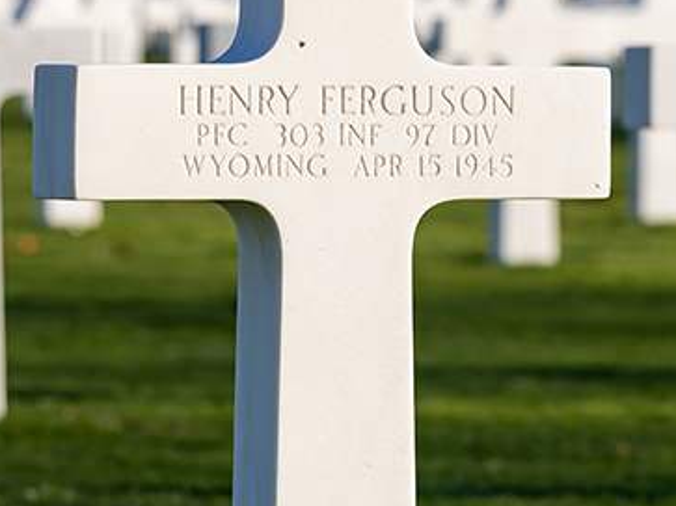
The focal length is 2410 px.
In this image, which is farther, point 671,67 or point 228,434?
point 228,434

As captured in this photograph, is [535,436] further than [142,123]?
Yes

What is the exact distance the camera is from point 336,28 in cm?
413

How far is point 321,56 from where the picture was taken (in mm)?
4128

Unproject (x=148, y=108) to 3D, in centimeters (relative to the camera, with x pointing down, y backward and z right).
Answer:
(-24, -406, -31)

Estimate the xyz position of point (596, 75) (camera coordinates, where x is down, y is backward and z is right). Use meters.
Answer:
(-0.32, -4.27, 0.46)

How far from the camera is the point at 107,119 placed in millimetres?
4046

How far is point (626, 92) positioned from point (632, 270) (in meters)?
6.72

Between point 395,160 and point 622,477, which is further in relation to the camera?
point 622,477

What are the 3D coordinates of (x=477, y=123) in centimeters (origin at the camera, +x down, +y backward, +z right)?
(-23, -422, 24)

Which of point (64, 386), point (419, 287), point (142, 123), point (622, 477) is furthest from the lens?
point (419, 287)

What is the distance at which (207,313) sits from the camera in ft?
38.2

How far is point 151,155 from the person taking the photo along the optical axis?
4062mm

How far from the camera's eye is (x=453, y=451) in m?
8.26

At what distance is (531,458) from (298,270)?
13.6 feet

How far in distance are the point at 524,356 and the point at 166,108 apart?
6356 mm

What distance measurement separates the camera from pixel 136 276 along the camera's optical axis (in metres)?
13.0

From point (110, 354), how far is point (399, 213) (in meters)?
6.32

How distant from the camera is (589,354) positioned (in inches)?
409

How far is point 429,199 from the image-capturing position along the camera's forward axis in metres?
4.21

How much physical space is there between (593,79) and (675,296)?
26.6 feet

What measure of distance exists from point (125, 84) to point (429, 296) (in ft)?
26.9

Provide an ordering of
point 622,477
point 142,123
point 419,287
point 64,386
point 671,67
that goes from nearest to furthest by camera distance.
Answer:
point 142,123
point 671,67
point 622,477
point 64,386
point 419,287
